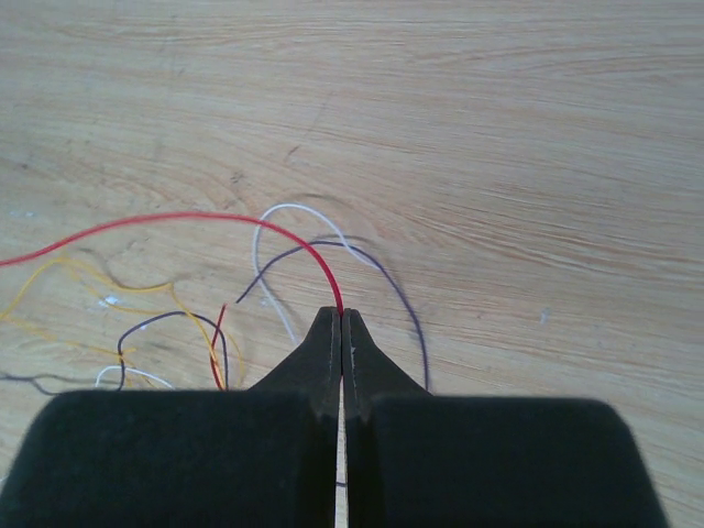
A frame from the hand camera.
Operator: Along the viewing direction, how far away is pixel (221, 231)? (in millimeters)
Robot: Approx. 301 millimeters.
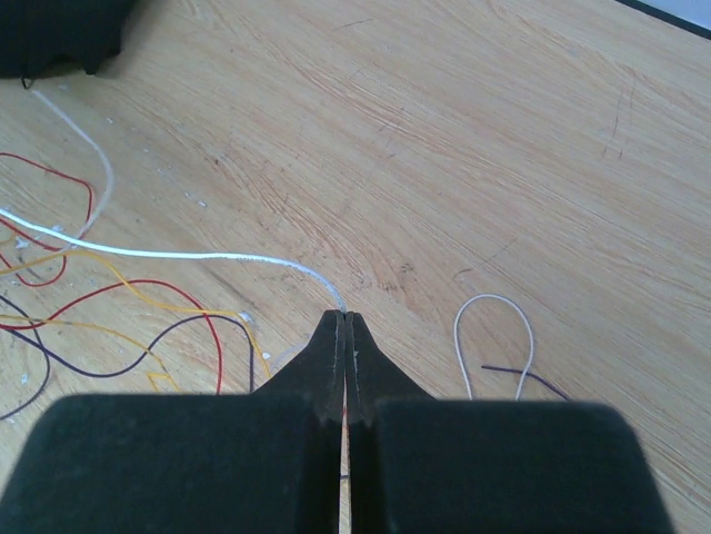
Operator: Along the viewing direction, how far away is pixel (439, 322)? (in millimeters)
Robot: Approx. 324 millimeters.
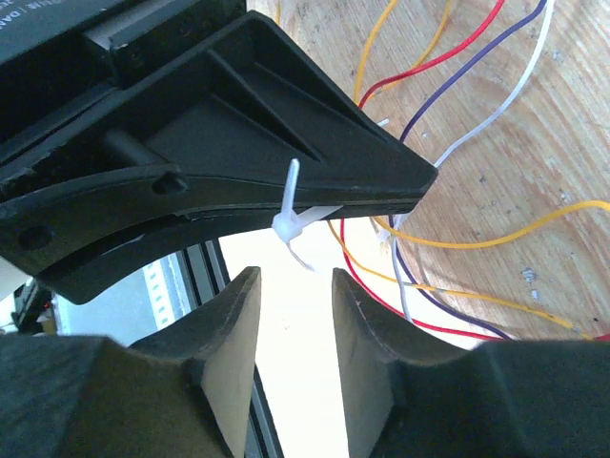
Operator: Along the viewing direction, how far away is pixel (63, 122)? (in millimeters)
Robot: Approx. 93 millimeters.
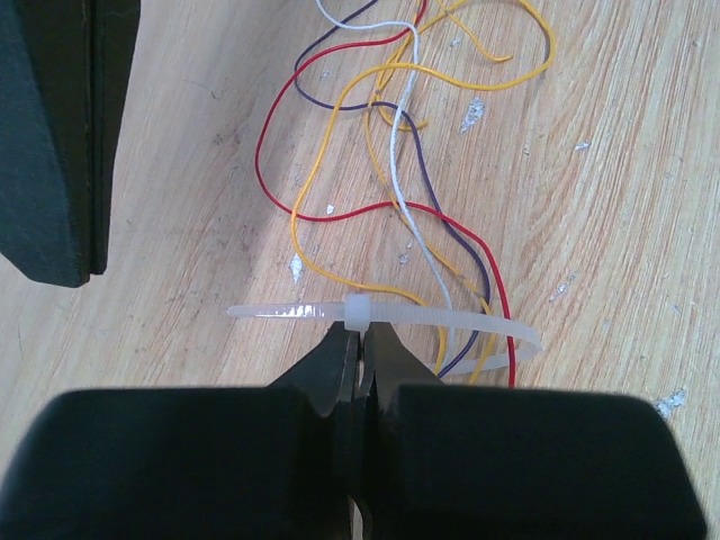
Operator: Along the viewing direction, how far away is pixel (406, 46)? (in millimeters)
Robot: Approx. 239 millimeters.
